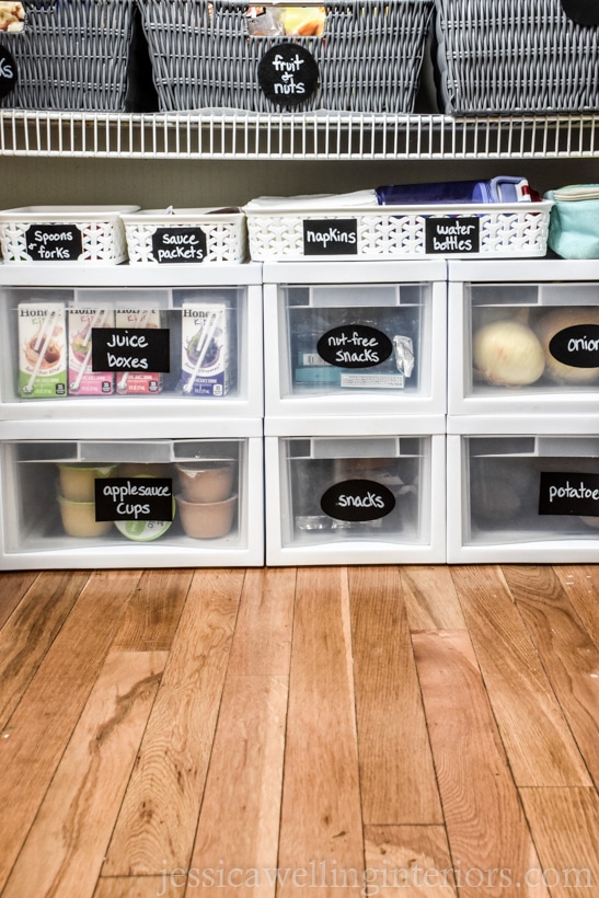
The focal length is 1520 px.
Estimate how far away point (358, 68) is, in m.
1.796
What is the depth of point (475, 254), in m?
1.809
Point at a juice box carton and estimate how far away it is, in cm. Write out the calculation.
Position in the image: (42, 349)
Edge pixels: (41, 302), (43, 398)
Apparent span = √((43 − 41)² + (398 − 302)²) = 96 px
Actual span ≈ 11.5 cm
Depth = focal length × actual span ÷ apparent span = 1520 × 11.5 ÷ 96 = 182.1 cm
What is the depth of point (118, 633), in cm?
166.4
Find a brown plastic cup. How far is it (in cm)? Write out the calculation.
Position in the image: (206, 517)
Edge pixels: (180, 517), (233, 517)
Apparent span = 233 − 180 = 53 px
Actual span ≈ 6.6 cm
Depth = focal length × actual span ÷ apparent span = 1520 × 6.6 ÷ 53 = 189.3 cm
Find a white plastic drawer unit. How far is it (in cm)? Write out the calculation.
Position in the image: (354, 337)
Edge pixels: (264, 342), (444, 335)
Apparent span = √((444 − 264)² + (342 − 335)²) = 180 px
Actual span ≈ 21.7 cm
Depth = focal length × actual span ÷ apparent span = 1520 × 21.7 ÷ 180 = 183.2 cm
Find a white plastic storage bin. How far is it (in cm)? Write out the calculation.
Position in the image: (398, 231)
Edge pixels: (249, 233), (546, 229)
Apparent span = √((546 − 249)² + (233 − 229)²) = 297 px
Actual span ≈ 35.5 cm
Depth = focal length × actual span ÷ apparent span = 1520 × 35.5 ÷ 297 = 181.7 cm
